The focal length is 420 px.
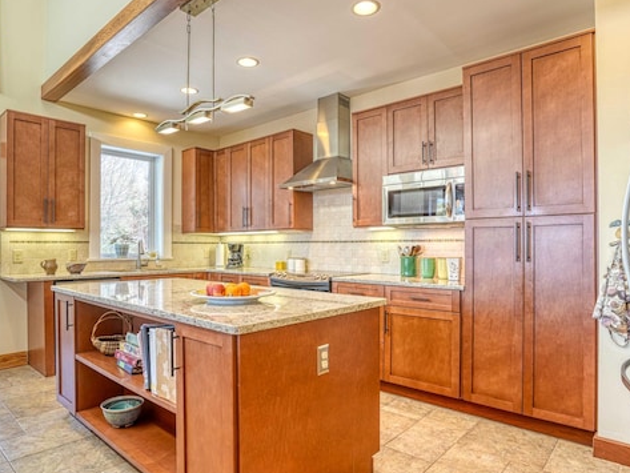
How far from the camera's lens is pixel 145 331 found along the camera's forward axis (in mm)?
2075

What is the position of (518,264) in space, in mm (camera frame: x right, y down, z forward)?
(1311, 183, 2730)

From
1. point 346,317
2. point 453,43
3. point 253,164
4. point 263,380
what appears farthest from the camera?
point 253,164

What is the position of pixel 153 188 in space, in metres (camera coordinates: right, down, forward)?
(-2.04, -0.60, 5.29)

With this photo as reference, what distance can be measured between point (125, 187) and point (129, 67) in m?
1.82

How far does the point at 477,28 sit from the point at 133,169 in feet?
13.2

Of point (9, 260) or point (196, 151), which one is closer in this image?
point (9, 260)

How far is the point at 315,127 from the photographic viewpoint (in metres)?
4.75

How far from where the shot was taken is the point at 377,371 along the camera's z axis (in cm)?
211

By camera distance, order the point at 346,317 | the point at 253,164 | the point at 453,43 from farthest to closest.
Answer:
the point at 253,164, the point at 453,43, the point at 346,317

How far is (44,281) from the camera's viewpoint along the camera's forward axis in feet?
12.5

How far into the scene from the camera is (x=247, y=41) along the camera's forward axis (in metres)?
3.17

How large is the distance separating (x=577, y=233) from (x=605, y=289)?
0.50m

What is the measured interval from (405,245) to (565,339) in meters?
1.59

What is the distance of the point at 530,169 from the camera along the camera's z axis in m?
2.69

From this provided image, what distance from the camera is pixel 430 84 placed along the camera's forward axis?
148 inches

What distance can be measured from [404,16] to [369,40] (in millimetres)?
388

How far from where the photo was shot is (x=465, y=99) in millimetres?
3009

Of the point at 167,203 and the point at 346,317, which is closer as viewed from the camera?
the point at 346,317

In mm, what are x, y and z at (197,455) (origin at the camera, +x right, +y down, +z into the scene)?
(-476, 885, 1675)

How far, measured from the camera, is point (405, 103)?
356 cm

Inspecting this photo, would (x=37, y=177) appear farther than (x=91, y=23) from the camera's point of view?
Yes

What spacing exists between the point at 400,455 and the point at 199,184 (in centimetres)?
400
